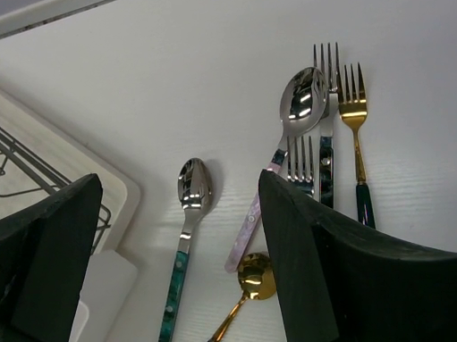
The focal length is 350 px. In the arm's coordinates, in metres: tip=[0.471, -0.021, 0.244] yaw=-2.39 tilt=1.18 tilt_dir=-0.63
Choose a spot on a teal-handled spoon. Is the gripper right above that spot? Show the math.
Teal-handled spoon: at (186, 228)
Spot straight below the gripper: (280, 204)
Gap right in the picture ≈ -0.097 m
Gap up in the picture ≈ -0.020 m
Picture right, in the arm's axes = (cos(yaw), sin(yaw)) = (cos(-2.39), sin(-2.39)) = (-0.731, -0.683)
Picture up, in the arm's axes = (-sin(yaw), cos(yaw)) = (0.683, -0.731)
Move = gap right × picture right + gap up × picture up = -0.097 × (-0.731, -0.683) + (-0.020) × (0.683, -0.731) = (0.057, 0.081) m
Goal = tip + move = (0.471, -0.021) + (0.057, 0.081) = (0.528, 0.060) m
Length of the move = √(0.057² + 0.081²) = 0.099 m
Lined up (within 0.02 m)? 0.099 ≥ 0.02, so no
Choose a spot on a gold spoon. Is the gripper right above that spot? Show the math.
Gold spoon: at (253, 280)
Spot straight below the gripper: (280, 204)
Gap right in the picture ≈ -0.023 m
Gap up in the picture ≈ -0.066 m
Picture right, in the arm's axes = (cos(yaw), sin(yaw)) = (cos(-2.39), sin(-2.39)) = (-0.731, -0.683)
Picture up, in the arm's axes = (-sin(yaw), cos(yaw)) = (0.683, -0.731)
Move = gap right × picture right + gap up × picture up = -0.023 × (-0.731, -0.683) + (-0.066) × (0.683, -0.731) = (-0.028, 0.064) m
Goal = tip + move = (0.471, -0.021) + (-0.028, 0.064) = (0.443, 0.043) m
Length of the move = √((-0.028)² + 0.064²) = 0.070 m
Lined up (within 0.02 m)? 0.070 ≥ 0.02, so no
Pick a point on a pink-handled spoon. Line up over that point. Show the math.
Pink-handled spoon: at (299, 103)
Spot straight below the gripper: (280, 204)
Gap right in the picture ≈ 0.030 m
Gap up in the picture ≈ 0.087 m
Picture right, in the arm's axes = (cos(yaw), sin(yaw)) = (cos(-2.39), sin(-2.39)) = (-0.731, -0.683)
Picture up, in the arm's axes = (-sin(yaw), cos(yaw)) = (0.683, -0.731)
Move = gap right × picture right + gap up × picture up = 0.030 × (-0.731, -0.683) + 0.087 × (0.683, -0.731) = (0.037, -0.084) m
Goal = tip + move = (0.471, -0.021) + (0.037, -0.084) = (0.508, -0.105) m
Length of the move = √(0.037² + (-0.084)²) = 0.092 m
Lined up before the move (within 0.02 m)? 0.092 ≥ 0.02, so no
